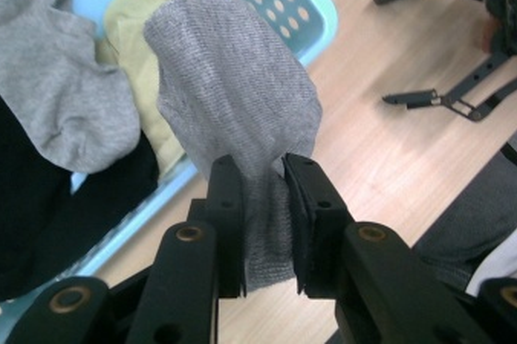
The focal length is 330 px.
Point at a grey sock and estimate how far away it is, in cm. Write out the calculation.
Location: (65, 94)
Edge pixels: (2, 95), (94, 42)
Size in the image = sqrt((94 - 2)^2 + (95 - 42)^2) = 106 px
Physical size ≈ 6.9 cm
Depth = focal length * physical size / size in the image = 330 * 6.9 / 106 = 21.5 cm
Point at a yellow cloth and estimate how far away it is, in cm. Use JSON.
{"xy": [124, 49], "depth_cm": 23.7}
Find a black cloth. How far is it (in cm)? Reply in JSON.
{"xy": [29, 225], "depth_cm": 24.0}
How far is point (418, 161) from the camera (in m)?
0.302
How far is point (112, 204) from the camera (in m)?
0.236
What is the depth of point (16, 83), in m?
0.217
